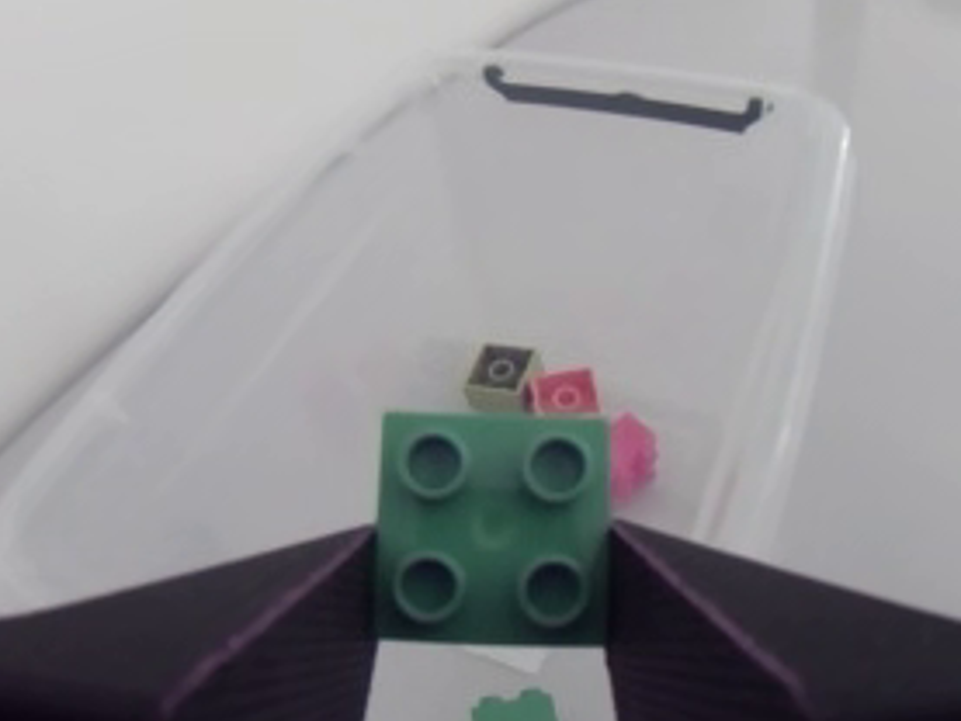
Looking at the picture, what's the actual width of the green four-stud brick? 2.9 centimetres
